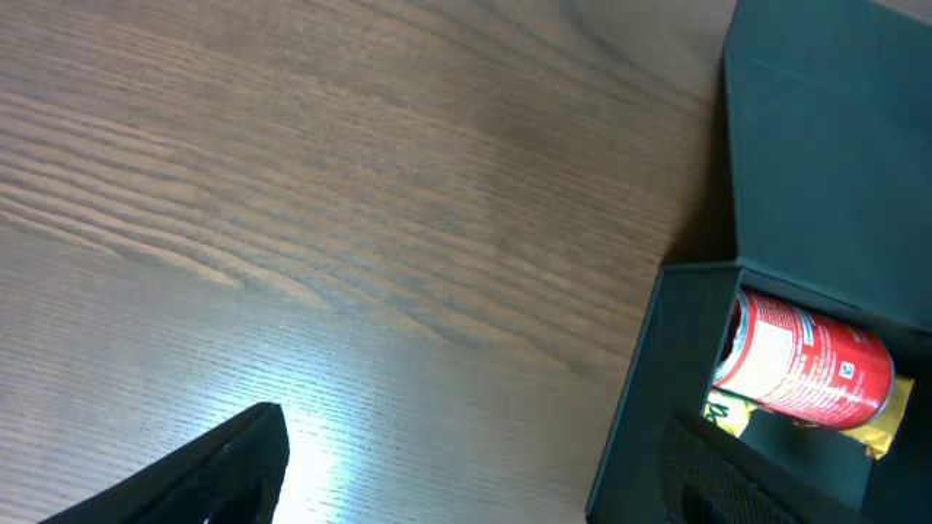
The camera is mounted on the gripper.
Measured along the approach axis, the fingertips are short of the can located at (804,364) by 14.0 centimeters.
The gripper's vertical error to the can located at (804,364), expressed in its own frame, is 9.4 centimeters down.
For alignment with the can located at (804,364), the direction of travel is right.
